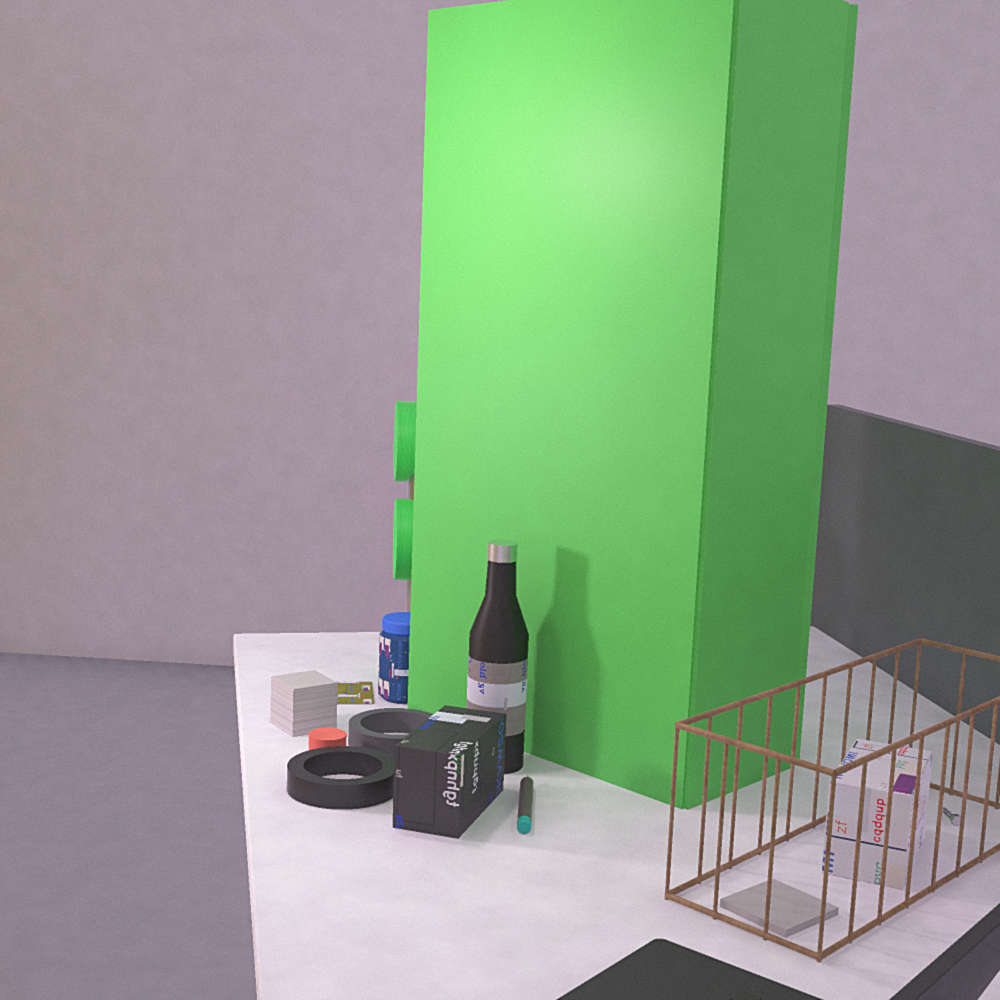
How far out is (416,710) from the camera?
1.57 meters

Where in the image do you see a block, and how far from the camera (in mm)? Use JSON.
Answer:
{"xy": [303, 702], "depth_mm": 1545}

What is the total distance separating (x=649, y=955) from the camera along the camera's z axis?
1.07 meters

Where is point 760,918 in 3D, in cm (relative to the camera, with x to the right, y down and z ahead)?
(20.6, 33.0, 114.9)

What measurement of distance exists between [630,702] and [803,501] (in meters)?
0.27

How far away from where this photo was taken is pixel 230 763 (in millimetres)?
4057

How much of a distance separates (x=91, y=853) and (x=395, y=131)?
2431mm

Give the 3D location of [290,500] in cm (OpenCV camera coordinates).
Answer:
(-70.1, 0.2, 487.3)

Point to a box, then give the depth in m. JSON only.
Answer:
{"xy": [877, 814], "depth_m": 1.226}

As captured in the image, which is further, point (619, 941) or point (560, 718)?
point (560, 718)

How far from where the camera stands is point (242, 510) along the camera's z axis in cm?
489.1

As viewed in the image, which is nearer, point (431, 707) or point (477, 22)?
point (477, 22)

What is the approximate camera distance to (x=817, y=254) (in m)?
1.41

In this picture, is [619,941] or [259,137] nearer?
[619,941]

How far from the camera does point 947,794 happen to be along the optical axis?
1.45 metres

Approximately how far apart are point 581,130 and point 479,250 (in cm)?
17.7

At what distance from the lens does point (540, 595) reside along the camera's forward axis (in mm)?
1490

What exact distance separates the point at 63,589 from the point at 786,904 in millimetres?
4180

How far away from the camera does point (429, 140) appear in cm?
154.1
